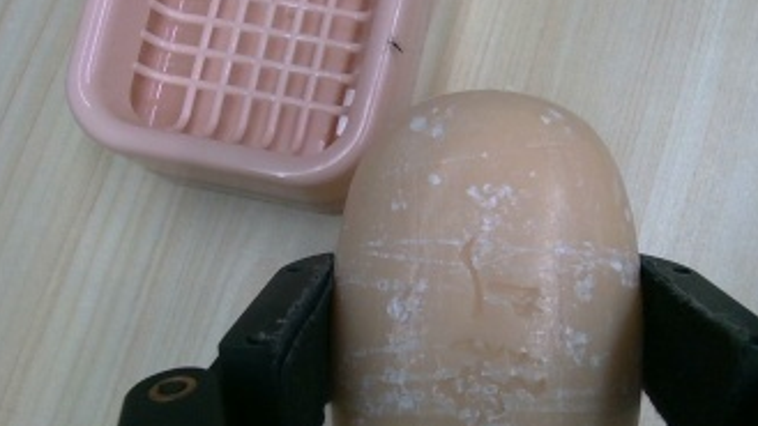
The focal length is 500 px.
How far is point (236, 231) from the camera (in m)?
0.158
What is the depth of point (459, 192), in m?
0.078
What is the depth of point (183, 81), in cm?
14.7
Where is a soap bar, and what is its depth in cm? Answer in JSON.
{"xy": [487, 307], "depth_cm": 7.4}
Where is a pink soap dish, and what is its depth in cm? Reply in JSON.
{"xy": [199, 81], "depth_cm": 14.7}
